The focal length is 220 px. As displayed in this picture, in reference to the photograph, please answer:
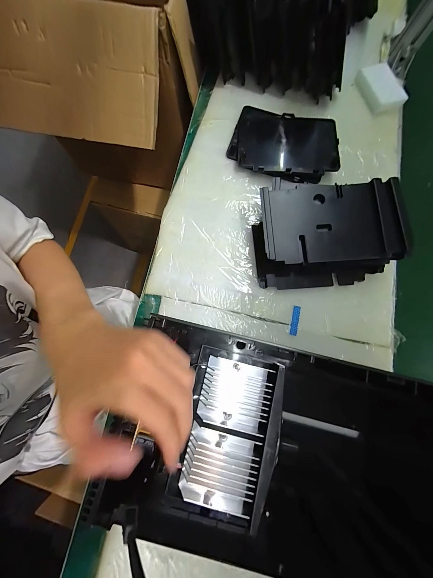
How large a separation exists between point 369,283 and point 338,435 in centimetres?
24.7

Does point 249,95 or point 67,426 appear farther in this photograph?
point 249,95

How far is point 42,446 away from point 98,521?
217 millimetres

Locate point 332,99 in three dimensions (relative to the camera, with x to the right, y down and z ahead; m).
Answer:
(0.235, -0.385, 0.441)

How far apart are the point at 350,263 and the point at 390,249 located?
0.054m

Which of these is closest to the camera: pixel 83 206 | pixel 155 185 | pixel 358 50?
pixel 358 50

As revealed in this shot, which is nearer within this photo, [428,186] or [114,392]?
[114,392]

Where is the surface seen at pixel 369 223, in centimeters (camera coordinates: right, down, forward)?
(23.7, -10.2, 33.6)

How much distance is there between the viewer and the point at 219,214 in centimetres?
39.8

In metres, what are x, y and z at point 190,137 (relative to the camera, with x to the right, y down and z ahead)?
(-0.052, -0.306, 0.439)

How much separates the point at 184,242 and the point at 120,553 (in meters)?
0.460

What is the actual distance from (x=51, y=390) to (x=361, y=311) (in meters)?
0.485

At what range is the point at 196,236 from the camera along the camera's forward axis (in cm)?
38.9

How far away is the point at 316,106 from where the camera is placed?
0.446m

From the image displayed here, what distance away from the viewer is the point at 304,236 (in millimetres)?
337

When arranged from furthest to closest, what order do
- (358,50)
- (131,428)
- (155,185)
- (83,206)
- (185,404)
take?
(83,206)
(155,185)
(358,50)
(131,428)
(185,404)

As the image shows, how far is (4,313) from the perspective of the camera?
193 millimetres

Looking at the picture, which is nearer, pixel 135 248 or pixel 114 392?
pixel 114 392

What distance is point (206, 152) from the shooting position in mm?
429

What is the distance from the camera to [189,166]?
16.78 inches

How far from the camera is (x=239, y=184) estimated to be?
16.16 inches

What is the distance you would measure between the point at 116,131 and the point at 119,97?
0.058m

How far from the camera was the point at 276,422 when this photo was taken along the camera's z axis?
0.224 metres
